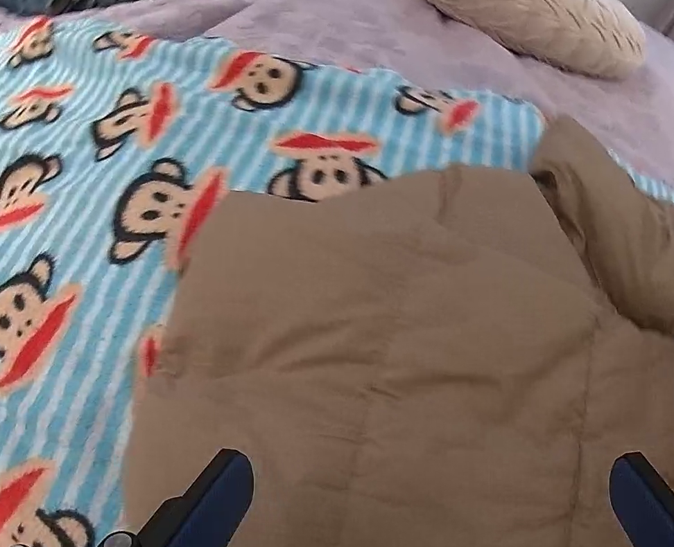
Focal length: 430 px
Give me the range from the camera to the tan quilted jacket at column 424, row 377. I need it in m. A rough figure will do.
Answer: Depth: 0.16 meters.
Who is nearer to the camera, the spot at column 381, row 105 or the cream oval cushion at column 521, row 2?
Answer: The spot at column 381, row 105 is closest.
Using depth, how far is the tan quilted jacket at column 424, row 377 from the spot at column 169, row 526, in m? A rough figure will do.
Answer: roughly 0.12 meters
